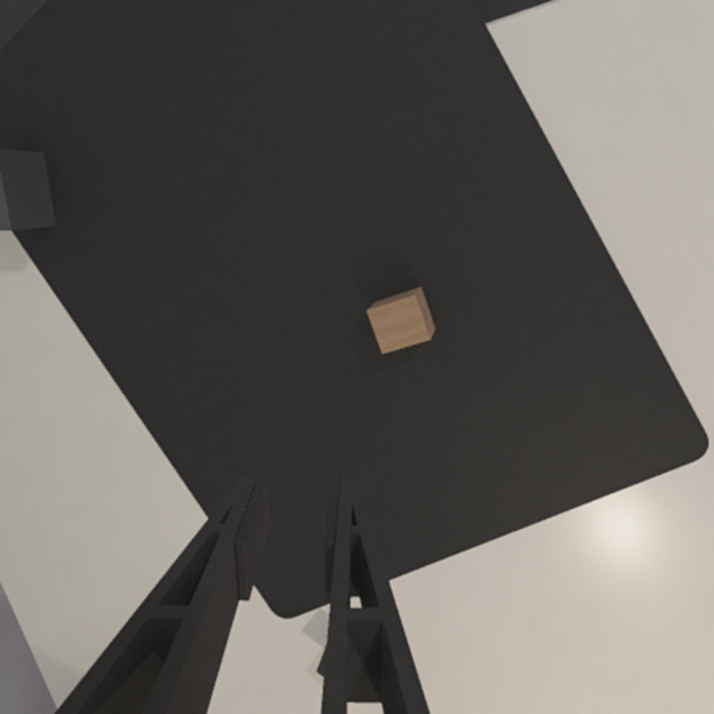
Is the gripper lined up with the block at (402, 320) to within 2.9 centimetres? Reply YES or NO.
NO
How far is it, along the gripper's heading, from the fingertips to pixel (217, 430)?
approximately 28.7 centimetres
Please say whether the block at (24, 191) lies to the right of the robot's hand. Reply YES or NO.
NO
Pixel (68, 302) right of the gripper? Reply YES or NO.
NO
